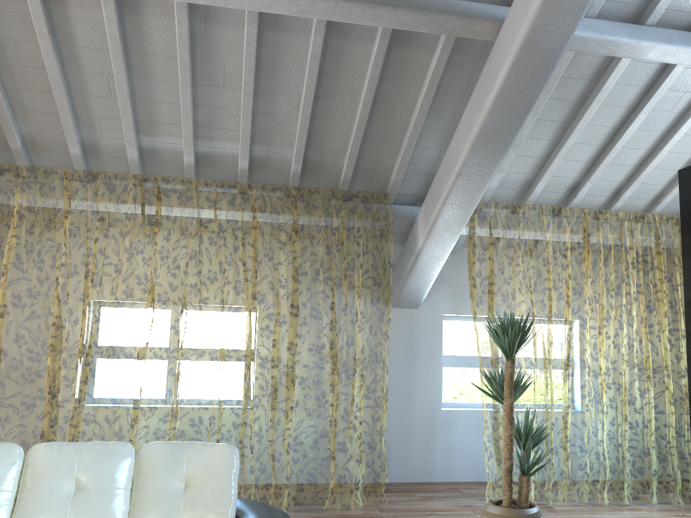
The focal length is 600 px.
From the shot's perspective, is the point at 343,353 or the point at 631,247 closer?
the point at 343,353

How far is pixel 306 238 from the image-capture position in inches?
435

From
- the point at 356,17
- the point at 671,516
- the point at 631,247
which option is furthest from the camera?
the point at 631,247

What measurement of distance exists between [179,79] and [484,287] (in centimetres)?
836

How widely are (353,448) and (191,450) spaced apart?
7.33 meters

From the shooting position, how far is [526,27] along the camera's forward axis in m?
3.32

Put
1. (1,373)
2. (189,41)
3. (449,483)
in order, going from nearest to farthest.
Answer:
1. (189,41)
2. (449,483)
3. (1,373)

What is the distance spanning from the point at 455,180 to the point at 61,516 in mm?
3165

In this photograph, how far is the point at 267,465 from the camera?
32.3 feet

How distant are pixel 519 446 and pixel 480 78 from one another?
8.13 ft

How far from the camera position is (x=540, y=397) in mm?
11242

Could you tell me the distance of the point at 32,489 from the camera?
262cm

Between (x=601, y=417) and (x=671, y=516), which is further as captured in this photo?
(x=601, y=417)

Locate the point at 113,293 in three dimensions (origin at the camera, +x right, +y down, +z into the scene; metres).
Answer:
(-3.90, 0.58, 10.04)

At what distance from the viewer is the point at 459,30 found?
3.66 meters

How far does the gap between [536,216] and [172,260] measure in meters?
6.83

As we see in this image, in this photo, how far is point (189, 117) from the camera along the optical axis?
437 cm

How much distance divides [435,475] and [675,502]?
7.15m

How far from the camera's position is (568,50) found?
12.5 feet

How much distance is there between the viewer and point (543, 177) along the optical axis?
515cm

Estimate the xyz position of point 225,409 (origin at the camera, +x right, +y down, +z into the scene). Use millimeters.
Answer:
(-1994, 2485, 9906)

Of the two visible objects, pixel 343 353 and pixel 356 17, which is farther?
pixel 343 353

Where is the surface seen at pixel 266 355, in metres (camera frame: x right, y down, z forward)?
(-1.36, 1.66, 10.36)
